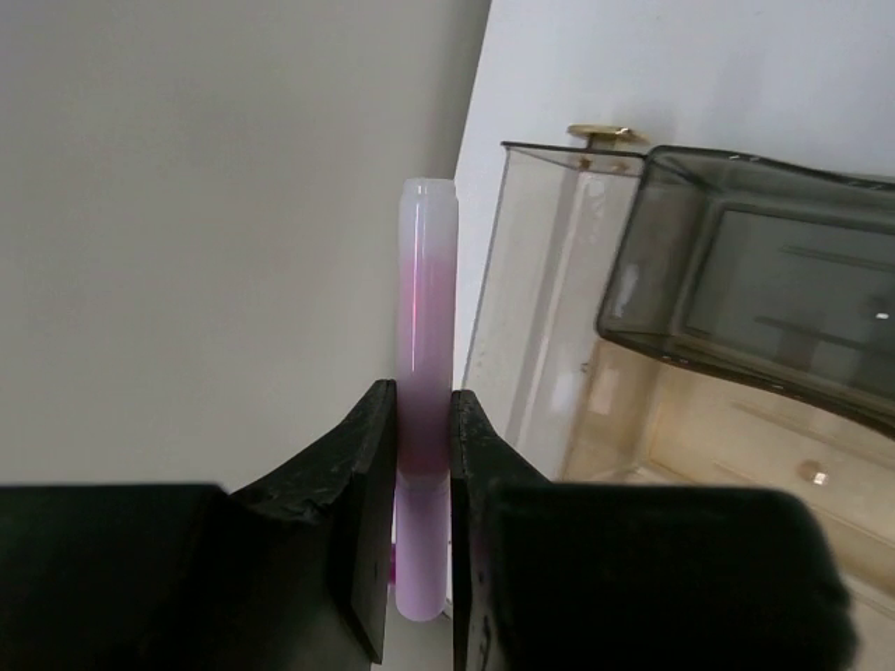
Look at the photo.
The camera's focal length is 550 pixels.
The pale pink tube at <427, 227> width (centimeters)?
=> 1.3
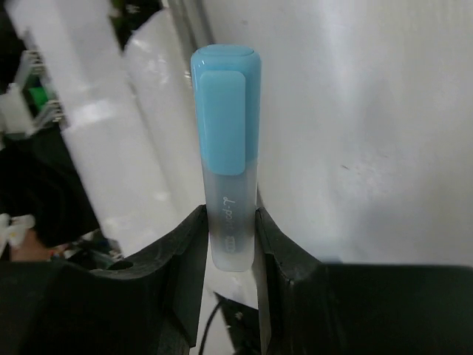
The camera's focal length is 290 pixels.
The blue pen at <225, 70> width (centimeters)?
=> 2.1
